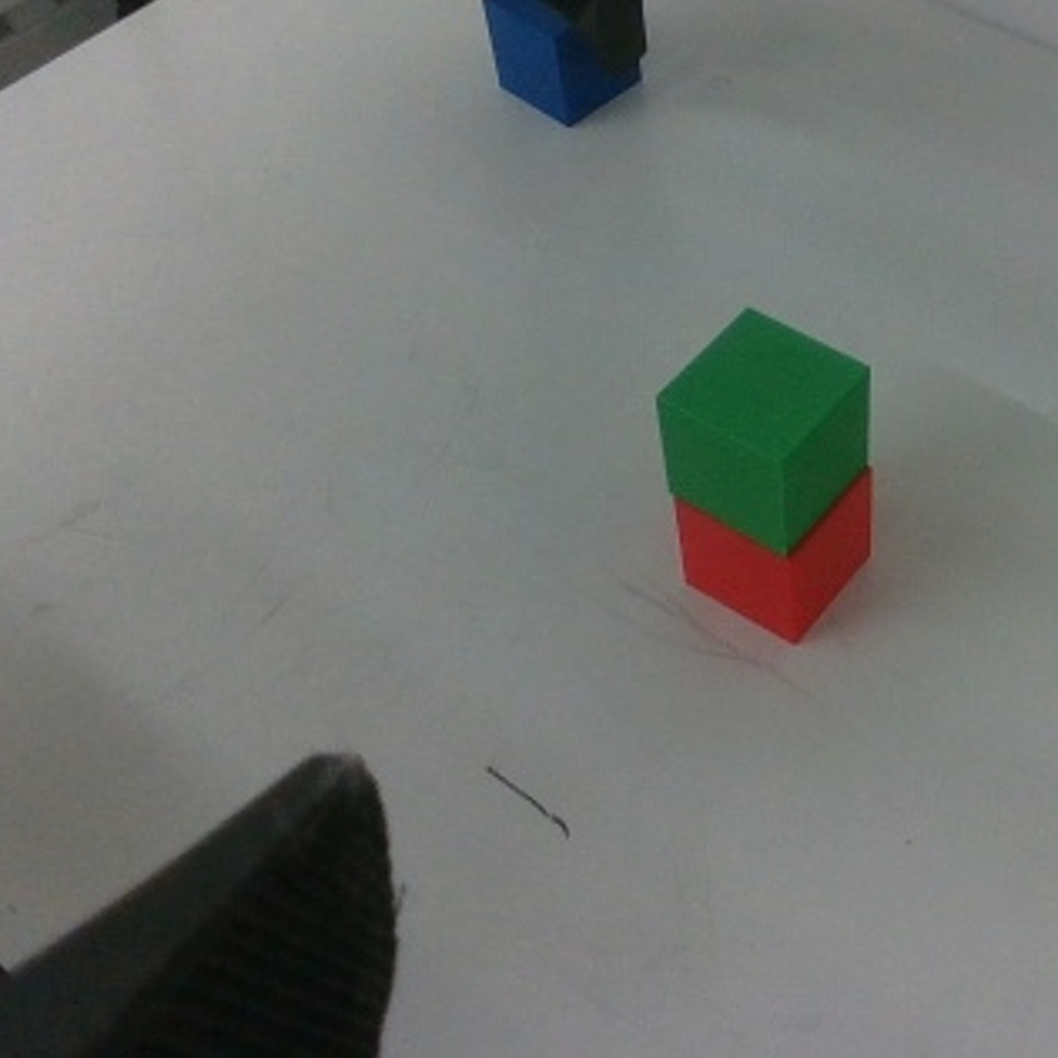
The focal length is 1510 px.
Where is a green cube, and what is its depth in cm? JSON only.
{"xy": [765, 426], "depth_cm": 47.3}
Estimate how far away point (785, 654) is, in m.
0.542
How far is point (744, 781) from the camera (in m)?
0.510
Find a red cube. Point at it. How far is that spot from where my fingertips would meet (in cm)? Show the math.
Where the fingertips would meet: at (837, 871), depth ≈ 11.9 cm
Red cube: at (775, 560), depth ≈ 51.2 cm
Forward = object depth − fingertip depth = 51.2 − 11.9 = 39.3 cm
Right of the fingertips ≈ 0.3 cm
Down from the fingertips ≈ 0.1 cm
Distance = √(forward² + right² + down²) = √(39.3² + 0.3² + 0.1²) = 39.3 cm
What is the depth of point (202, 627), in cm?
55.5
